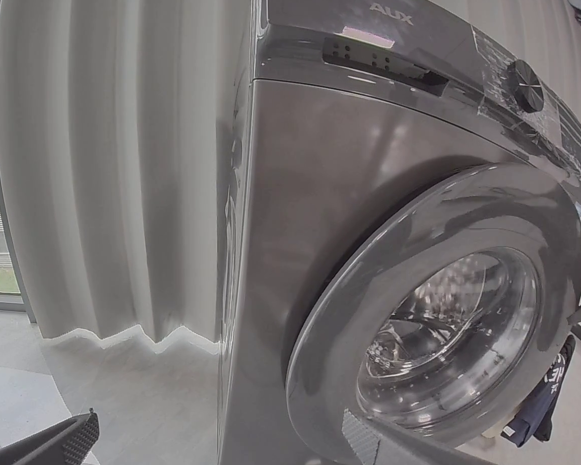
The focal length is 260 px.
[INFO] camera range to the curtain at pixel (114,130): 0.623 meters
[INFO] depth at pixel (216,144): 0.672 meters
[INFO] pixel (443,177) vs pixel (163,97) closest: pixel (443,177)
